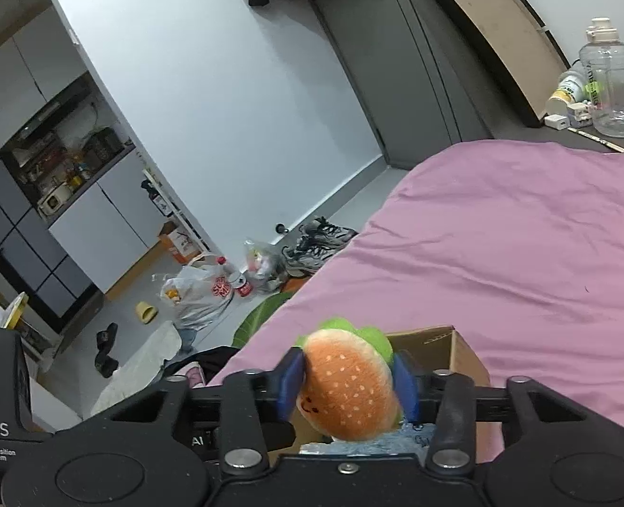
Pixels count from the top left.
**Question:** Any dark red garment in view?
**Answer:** No.

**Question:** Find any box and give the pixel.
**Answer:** (x=469, y=361)

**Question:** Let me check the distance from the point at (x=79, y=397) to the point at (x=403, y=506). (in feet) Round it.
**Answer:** 7 ft.

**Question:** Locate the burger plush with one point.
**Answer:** (x=350, y=385)

